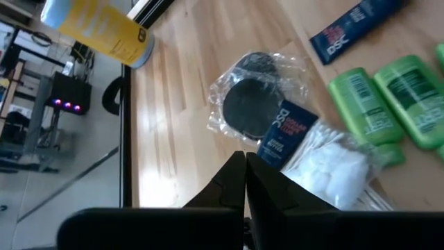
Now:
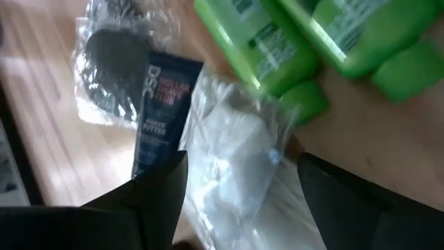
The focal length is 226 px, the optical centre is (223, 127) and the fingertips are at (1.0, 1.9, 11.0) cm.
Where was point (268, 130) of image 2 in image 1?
[365, 164]
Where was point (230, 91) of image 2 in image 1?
[341, 136]
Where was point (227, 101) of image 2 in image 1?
[338, 141]
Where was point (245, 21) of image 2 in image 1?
[363, 102]
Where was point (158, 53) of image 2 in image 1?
[290, 103]
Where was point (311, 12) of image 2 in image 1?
[406, 109]
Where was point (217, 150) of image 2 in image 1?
[329, 166]
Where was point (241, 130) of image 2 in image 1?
[349, 158]
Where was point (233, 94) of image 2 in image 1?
[342, 138]
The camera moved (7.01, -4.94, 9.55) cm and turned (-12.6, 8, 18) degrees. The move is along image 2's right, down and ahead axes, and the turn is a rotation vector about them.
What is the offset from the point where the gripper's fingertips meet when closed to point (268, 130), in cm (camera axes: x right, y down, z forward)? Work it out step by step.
Same point in image 1: (365, 164)
Lens distortion: small
With the camera's turn undone = (365, 164) rotated by (12.6, -8, -18) degrees = (322, 76)
Disparity in x = 322 - 268 = 54 px
Pixels from centre = 322 - 223 = 99 px
Depth = (focal length × move right - pixels from centre × move ahead) / disparity = (226 × 7.01 - 99 × 9.55) / 54 = (1584.26 - 945.45) / 54 = 638.81 / 54 = 11.8 cm
Right of the camera = (x - centre x) × depth / focal length = (268 - 223) × 11.8 / 226 = 2.3 cm
Down from the camera = (y - centre y) × depth / focal length = (130 - 127) × 11.8 / 226 = 0.2 cm
Offset = (right, down, depth) - fingertips = (2.3, 0.2, 11.8) - (1.0, 1.9, 11.0) = (1.3, -1.7, 0.8) cm
Between the fingers? maybe
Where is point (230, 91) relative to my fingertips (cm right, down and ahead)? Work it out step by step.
Same point in image 1: (341, 136)
Lens distortion: small
With the camera's turn undone = (341, 136) rotated by (12.6, -8, -18) degrees = (296, 56)
Disparity in x = 296 - 230 = 66 px
Pixels from centre = 296 - 223 = 73 px
Depth = (focal length × move right - pixels from centre × move ahead) / disparity = (226 × 7.01 - 73 × 9.55) / 66 = (1584.26 - 697.15) / 66 = 887.11 / 66 = 13.4 cm
Right of the camera = (x - centre x) × depth / focal length = (230 - 223) × 13.4 / 226 = 0.4 cm
Down from the camera = (y - centre y) × depth / focal length = (91 - 127) × 13.4 / 226 = -2.1 cm
Offset = (right, down, depth) - fingertips = (0.4, -2.1, 13.4) - (1.0, 1.9, 11.0) = (-0.6, -4.0, 2.4) cm
Between the fingers? no
